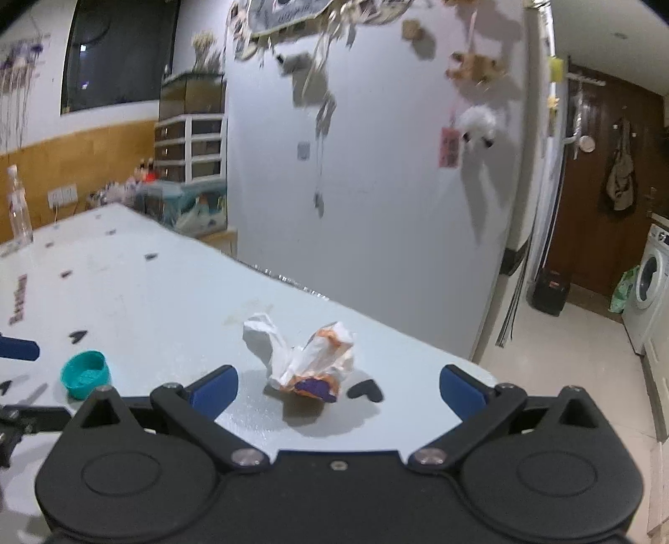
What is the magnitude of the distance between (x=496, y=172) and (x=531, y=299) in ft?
5.503

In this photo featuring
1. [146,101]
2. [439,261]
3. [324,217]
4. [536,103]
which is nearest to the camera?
[536,103]

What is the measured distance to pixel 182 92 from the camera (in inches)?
37.12

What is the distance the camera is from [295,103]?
0.889 meters

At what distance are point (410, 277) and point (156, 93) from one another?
1.680 meters

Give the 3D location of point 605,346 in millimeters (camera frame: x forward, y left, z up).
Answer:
(1454, -1705, -363)

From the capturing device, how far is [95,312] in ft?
0.953

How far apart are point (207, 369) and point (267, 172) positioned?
99.5 cm

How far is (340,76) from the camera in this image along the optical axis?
759mm

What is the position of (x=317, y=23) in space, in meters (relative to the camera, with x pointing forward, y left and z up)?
(0.713, 0.078, 0.844)

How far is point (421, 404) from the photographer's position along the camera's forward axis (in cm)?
21.5

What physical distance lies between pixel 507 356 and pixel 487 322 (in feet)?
2.608

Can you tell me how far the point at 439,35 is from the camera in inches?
21.55

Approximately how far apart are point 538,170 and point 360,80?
550 mm

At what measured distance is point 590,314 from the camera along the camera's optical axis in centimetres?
181.5

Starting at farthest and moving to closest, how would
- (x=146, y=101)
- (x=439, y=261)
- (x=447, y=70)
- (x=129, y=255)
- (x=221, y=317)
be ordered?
(x=146, y=101), (x=439, y=261), (x=447, y=70), (x=129, y=255), (x=221, y=317)

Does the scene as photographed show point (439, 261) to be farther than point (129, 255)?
Yes

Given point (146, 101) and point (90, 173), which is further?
point (146, 101)

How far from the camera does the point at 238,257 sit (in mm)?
1366

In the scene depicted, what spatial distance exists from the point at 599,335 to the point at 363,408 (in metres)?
2.204

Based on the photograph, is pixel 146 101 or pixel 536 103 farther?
pixel 146 101

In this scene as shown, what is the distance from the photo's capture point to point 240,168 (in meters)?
1.168

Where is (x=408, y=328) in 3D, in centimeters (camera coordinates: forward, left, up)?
(93.2, -20.2, -11.6)
